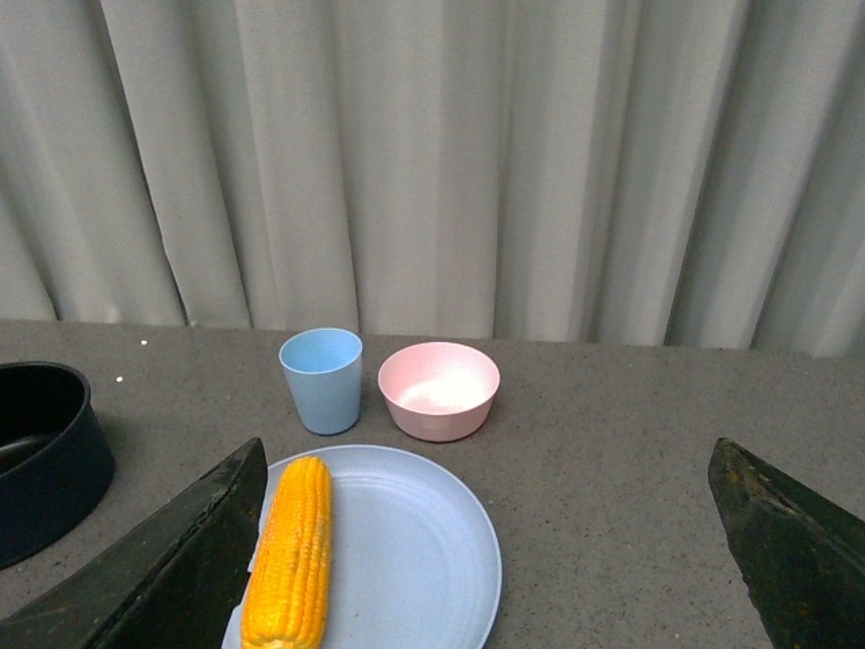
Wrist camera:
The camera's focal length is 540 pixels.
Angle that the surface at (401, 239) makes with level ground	88 degrees
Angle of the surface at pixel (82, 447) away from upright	4 degrees
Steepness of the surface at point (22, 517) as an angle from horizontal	82 degrees
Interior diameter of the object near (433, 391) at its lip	0.11 meters
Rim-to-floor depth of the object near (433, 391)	0.04 meters
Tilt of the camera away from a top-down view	60 degrees
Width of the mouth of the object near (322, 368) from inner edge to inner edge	0.07 meters
